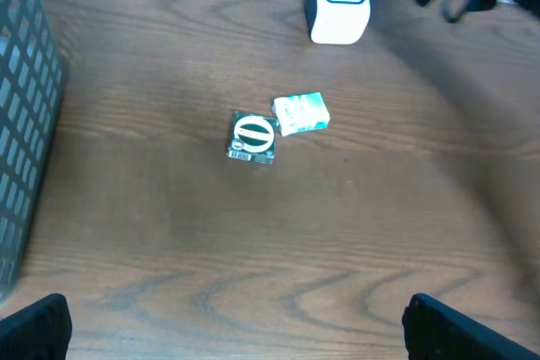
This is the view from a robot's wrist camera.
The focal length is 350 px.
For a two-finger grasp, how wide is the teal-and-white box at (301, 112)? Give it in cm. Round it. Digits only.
7
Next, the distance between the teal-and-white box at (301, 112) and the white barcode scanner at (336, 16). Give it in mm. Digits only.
179
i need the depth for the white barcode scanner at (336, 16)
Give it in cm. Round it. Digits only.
54
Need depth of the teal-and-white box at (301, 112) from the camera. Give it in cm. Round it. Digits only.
49
